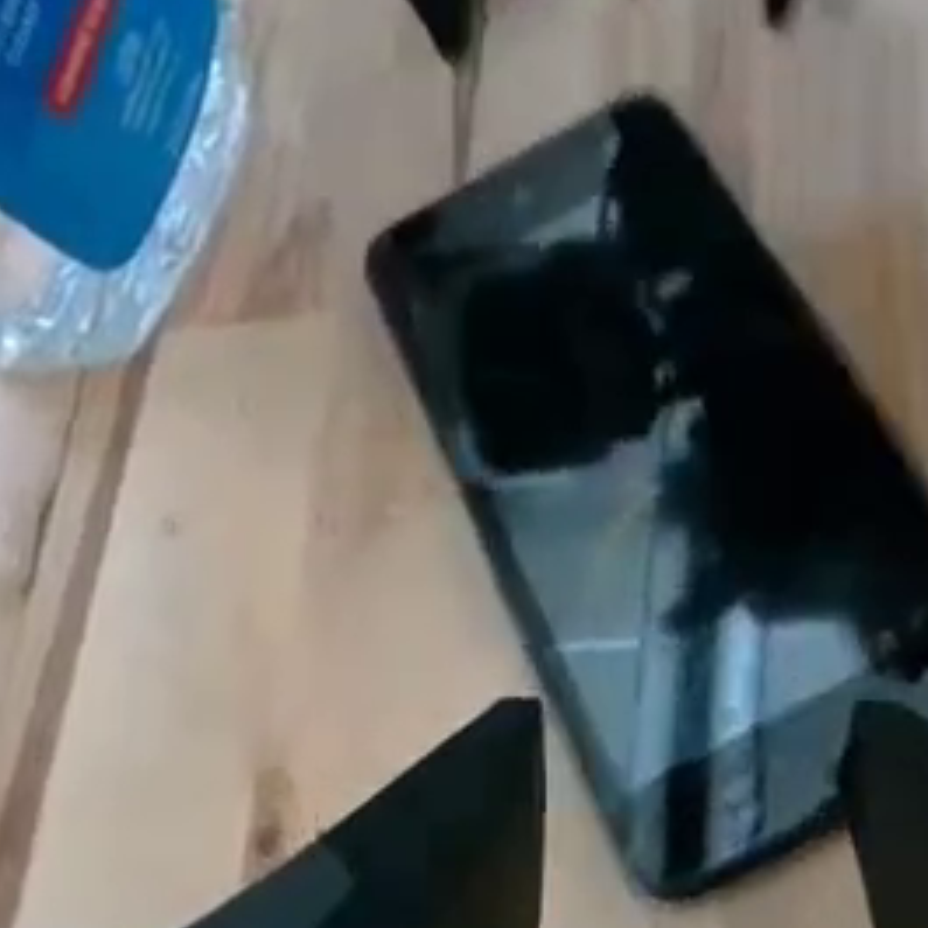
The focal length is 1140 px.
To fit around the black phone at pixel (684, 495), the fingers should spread 0.08 m.
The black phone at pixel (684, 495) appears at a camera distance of 0.21 m.
